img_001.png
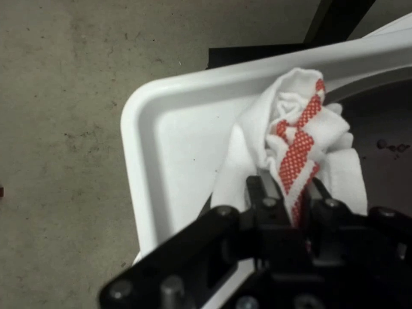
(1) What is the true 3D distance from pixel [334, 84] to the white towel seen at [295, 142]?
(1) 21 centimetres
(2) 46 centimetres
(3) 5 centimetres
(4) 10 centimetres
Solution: (4) 10 centimetres
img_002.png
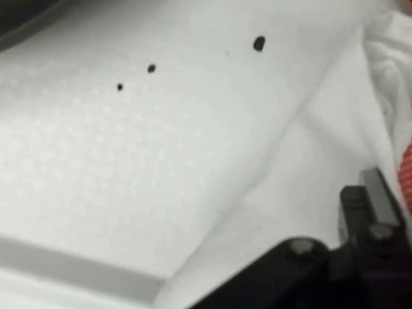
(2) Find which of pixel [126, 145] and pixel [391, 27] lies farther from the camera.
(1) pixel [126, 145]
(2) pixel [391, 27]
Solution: (1) pixel [126, 145]
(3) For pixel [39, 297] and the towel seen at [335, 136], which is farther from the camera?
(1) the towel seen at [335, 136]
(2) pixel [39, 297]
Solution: (2) pixel [39, 297]
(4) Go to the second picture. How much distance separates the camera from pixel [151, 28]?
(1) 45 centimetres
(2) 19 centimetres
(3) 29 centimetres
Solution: (3) 29 centimetres
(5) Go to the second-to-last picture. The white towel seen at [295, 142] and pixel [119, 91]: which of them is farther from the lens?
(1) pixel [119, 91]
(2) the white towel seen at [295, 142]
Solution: (1) pixel [119, 91]
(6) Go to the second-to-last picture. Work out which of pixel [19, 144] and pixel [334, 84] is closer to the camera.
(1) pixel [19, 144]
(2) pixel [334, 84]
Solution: (2) pixel [334, 84]
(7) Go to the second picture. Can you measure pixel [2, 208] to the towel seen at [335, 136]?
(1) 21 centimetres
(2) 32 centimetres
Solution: (1) 21 centimetres
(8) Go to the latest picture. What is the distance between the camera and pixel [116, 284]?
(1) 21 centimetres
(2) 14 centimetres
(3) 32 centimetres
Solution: (3) 32 centimetres
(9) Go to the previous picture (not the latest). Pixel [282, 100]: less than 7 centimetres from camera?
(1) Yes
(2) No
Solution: (2) No
